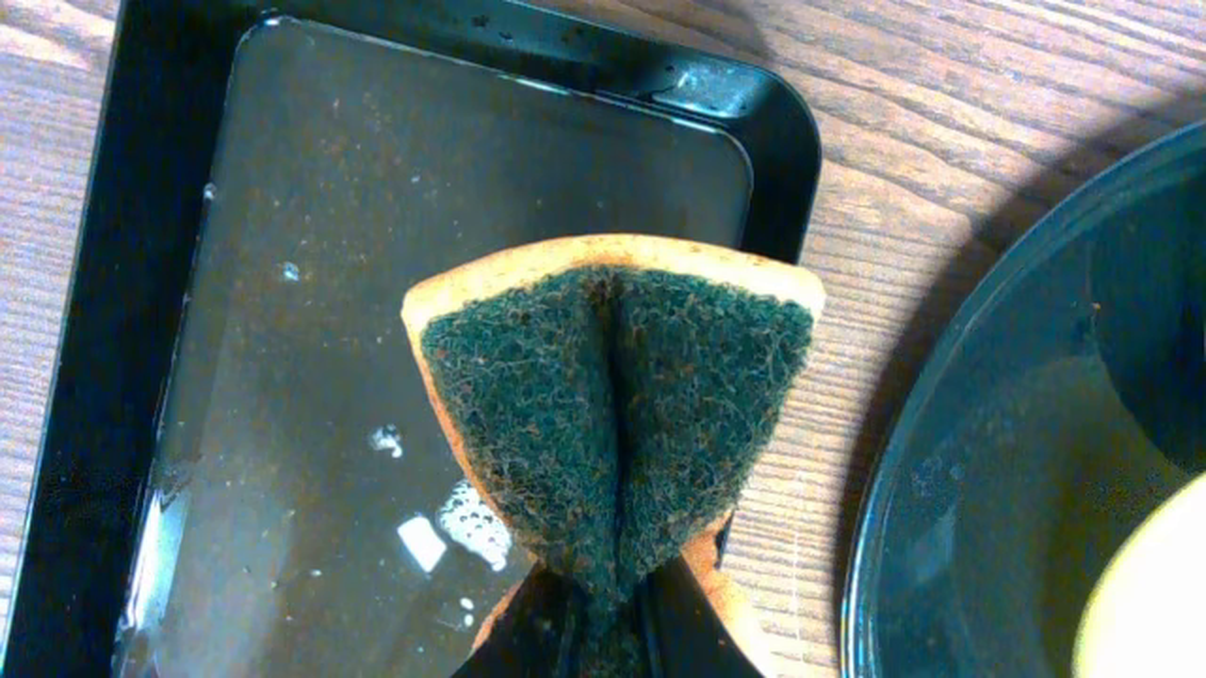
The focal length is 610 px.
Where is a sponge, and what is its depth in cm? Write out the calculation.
Location: (609, 347)
Edges: (478, 489), (759, 258)
Apparent size = √((759 − 478)² + (489 − 258)²) = 364 px
Real size ≈ 4.6 cm
Distance from the camera = focal length × real size / apparent size = 610 × 4.6 / 364 = 7.7 cm
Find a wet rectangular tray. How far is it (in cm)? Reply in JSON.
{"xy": [353, 142], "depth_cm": 19.5}
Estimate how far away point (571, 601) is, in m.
0.073
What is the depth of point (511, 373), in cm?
7.6
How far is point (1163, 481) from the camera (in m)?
0.232
